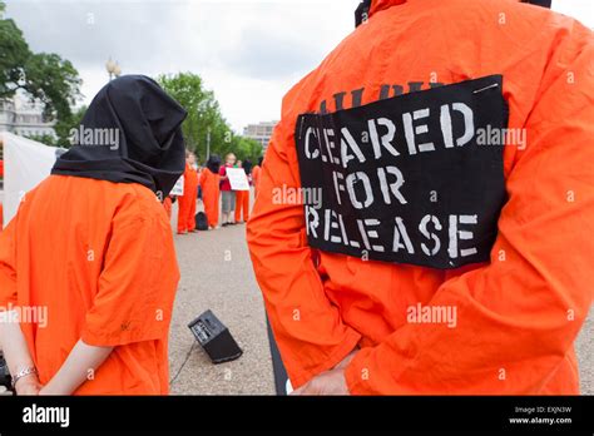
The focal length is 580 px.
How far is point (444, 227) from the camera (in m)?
1.042
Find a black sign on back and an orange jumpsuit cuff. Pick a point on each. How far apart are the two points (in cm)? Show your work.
Black sign on back: pixel (406, 176), depth ≈ 107.4 cm
Orange jumpsuit cuff: pixel (330, 360), depth ≈ 113.6 cm
Gap across the image ≈ 38.4 cm
Depth gap = 113.6 - 107.4 = 6.2 cm
Total distance = √(gap across the image² + depth gap²) = √(38.4² + 6.2²) = 38.9 cm
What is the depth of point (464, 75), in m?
1.017
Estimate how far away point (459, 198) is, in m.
1.019
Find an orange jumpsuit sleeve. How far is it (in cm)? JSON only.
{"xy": [292, 272], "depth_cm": 120.0}
